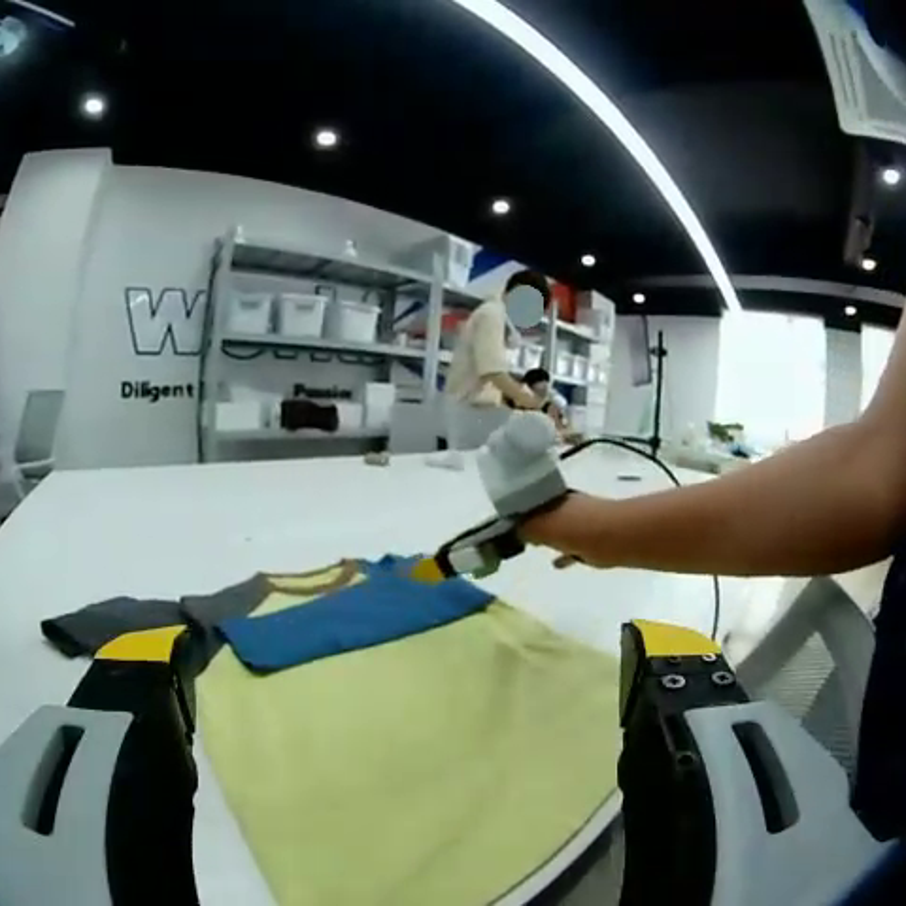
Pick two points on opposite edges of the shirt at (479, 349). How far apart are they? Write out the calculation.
Real size ≈ 23.9 cm
Opposite edges: (458, 345), (506, 356)
Size in the image = √((506 − 458)² + (356 − 345)²) = 49 px
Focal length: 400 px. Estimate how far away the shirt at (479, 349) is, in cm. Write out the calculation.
Distance = focal length × real size / size in the image = 400 × 23.9 / 49 = 195.1 cm
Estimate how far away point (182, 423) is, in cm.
239.0
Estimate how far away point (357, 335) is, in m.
2.455
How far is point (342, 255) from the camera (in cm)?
231.4
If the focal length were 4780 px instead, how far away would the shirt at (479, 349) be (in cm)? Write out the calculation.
Distance = focal length × real size / size in the image = 4780 × 23.9 / 49 = 2331.5 cm
